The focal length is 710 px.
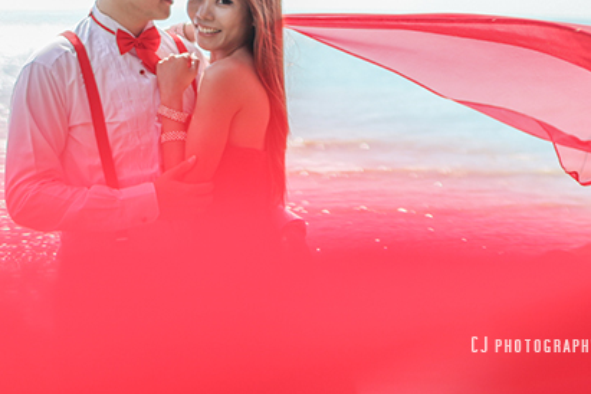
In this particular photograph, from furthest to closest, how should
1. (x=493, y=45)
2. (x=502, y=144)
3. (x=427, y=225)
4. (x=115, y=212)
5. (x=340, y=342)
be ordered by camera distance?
1. (x=502, y=144)
2. (x=427, y=225)
3. (x=493, y=45)
4. (x=340, y=342)
5. (x=115, y=212)

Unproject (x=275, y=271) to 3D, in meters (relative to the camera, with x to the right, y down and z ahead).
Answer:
(-0.07, 0.28, 2.74)

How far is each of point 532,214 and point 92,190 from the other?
829cm

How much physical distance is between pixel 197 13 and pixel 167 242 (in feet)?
2.68

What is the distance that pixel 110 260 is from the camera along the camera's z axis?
8.28 feet

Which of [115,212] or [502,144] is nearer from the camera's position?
[115,212]

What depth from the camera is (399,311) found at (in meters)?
3.52

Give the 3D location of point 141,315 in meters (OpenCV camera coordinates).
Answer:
(-0.57, 0.44, 2.76)

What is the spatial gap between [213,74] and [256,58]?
18 centimetres

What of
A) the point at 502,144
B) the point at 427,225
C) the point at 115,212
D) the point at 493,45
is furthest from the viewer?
the point at 502,144

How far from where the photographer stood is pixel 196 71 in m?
2.59

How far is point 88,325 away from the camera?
106 inches

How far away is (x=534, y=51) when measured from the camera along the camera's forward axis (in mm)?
3632

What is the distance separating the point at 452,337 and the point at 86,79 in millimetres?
1966

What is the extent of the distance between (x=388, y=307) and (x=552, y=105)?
1506mm

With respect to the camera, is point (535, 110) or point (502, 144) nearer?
point (535, 110)

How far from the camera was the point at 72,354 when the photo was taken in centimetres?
288

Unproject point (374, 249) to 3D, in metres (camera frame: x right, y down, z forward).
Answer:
(0.84, 0.55, 7.47)

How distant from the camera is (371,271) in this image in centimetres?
473

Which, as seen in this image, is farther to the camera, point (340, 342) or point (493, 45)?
point (493, 45)

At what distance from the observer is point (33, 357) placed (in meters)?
3.14

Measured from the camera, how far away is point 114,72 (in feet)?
8.23

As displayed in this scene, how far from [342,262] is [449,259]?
2451mm
